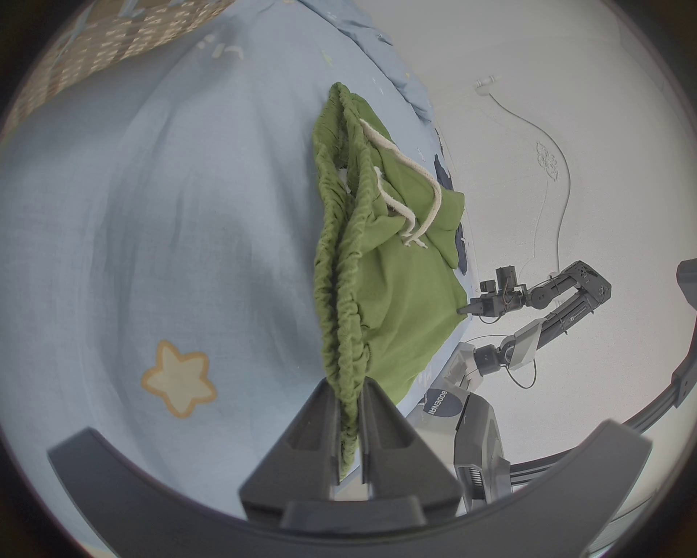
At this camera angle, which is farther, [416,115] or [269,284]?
[416,115]

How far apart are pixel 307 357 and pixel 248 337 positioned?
4.4 centimetres

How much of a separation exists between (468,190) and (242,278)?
3.718ft

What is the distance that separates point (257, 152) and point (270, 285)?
9.4 centimetres

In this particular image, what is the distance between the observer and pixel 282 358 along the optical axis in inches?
4.29

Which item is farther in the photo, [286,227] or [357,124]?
[357,124]

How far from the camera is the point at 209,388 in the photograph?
2.92 inches

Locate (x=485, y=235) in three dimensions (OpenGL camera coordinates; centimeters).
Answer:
(69.1, 21.8, -80.5)

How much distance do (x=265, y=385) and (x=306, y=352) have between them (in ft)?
0.113

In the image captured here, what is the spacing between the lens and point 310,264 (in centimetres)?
13.6

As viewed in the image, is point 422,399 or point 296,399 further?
point 422,399

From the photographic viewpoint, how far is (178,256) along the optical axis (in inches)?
2.87

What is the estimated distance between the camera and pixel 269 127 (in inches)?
4.59

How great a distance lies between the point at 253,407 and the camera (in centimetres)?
8.9

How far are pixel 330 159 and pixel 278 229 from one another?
2.80 inches

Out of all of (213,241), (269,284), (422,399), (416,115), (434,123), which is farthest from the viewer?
(434,123)

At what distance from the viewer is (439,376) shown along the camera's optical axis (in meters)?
0.334

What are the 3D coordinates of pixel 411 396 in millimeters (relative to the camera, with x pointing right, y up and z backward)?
(90, -167, -235)

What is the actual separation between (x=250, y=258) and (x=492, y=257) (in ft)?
3.392

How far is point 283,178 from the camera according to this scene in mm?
125

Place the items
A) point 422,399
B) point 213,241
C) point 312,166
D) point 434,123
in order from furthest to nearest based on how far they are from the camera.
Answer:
point 434,123 → point 422,399 → point 312,166 → point 213,241

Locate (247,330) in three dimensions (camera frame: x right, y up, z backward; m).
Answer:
(-0.056, -0.029, -0.096)

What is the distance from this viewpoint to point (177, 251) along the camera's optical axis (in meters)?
0.073
